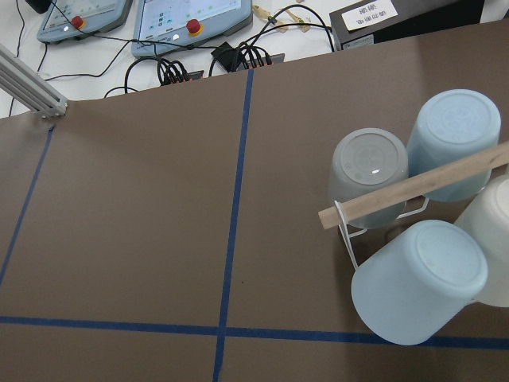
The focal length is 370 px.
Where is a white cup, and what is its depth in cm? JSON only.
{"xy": [421, 278], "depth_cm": 23.3}
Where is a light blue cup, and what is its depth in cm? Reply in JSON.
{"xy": [456, 126], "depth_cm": 27.8}
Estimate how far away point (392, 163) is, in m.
0.28
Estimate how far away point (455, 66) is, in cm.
47.5
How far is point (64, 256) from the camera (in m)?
0.56
